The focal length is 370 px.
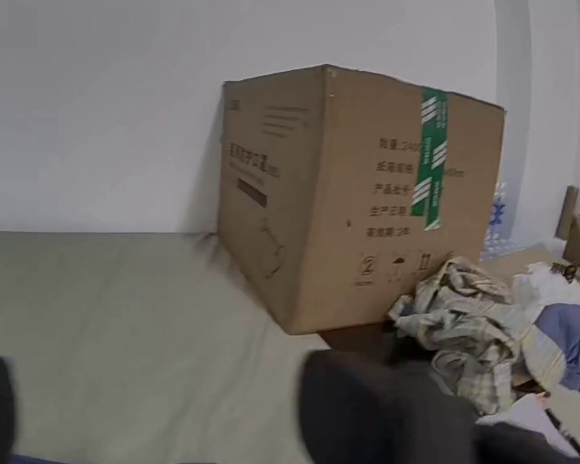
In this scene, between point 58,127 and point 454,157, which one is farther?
point 58,127

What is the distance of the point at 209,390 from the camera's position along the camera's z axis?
0.516m

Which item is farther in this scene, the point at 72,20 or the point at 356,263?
the point at 72,20

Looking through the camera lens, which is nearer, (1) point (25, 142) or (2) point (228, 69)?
(1) point (25, 142)

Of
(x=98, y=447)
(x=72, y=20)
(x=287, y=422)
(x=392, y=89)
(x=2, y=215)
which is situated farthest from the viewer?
(x=2, y=215)

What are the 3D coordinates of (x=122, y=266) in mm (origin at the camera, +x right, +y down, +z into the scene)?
(-411, 93, 840)

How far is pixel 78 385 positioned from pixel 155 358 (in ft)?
0.456

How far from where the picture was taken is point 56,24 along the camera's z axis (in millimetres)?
776

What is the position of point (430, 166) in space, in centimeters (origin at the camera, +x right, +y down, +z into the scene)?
(29.1, -12.2, 72.1)

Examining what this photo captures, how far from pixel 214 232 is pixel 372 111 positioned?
75.3cm

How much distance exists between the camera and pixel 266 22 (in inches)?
41.28

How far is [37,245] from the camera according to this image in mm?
843

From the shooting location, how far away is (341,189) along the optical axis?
64.7cm

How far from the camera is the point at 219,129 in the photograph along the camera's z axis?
111.6 centimetres

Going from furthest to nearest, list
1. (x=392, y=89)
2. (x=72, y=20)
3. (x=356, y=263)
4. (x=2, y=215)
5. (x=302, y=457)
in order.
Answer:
(x=2, y=215) → (x=72, y=20) → (x=356, y=263) → (x=392, y=89) → (x=302, y=457)

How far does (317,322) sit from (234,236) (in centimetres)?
40.6

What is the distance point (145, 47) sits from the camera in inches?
36.30

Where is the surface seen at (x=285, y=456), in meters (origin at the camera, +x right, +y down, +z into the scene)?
(0.016, 0.289, 0.429)

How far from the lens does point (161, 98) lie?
3.270ft

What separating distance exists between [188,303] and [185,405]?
297 millimetres

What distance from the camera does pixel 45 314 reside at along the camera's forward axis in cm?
57.2

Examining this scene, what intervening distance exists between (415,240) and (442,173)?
0.478ft

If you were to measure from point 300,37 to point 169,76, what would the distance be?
461 millimetres
